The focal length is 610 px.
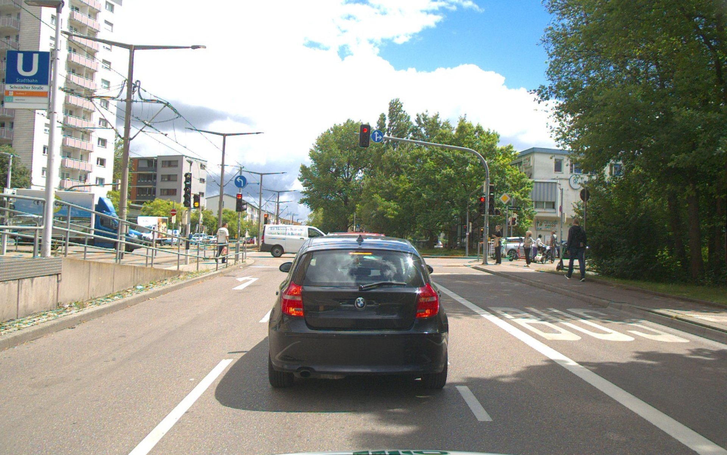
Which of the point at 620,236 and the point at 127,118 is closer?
the point at 620,236

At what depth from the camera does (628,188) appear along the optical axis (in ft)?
70.0

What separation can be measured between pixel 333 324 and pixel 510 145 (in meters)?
55.1

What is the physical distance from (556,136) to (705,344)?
15.7 metres

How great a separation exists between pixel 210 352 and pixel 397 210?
187 feet

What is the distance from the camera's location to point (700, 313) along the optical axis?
1087 cm

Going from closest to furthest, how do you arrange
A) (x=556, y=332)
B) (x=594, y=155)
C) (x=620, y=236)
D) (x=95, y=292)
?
1. (x=556, y=332)
2. (x=95, y=292)
3. (x=594, y=155)
4. (x=620, y=236)

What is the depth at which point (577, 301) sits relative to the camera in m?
14.1

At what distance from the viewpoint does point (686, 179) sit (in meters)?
20.0

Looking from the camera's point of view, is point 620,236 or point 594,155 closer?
point 594,155

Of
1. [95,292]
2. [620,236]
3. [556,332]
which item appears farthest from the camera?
[620,236]

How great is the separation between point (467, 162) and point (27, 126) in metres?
58.2

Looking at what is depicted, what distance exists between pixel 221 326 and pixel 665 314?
7820 millimetres

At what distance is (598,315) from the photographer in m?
11.7

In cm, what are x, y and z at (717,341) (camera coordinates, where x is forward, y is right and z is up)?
(905, 515, -166)

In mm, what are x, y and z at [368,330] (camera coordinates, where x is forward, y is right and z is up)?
(5162, -3, -861)

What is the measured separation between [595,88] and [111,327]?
1398 centimetres

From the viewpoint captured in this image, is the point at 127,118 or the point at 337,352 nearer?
the point at 337,352

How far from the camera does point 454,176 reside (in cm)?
5705

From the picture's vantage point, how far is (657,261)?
20285 millimetres

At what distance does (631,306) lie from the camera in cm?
1229

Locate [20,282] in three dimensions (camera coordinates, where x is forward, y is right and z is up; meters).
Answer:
(8.74, -4.99, -0.79)

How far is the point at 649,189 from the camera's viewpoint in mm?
19839
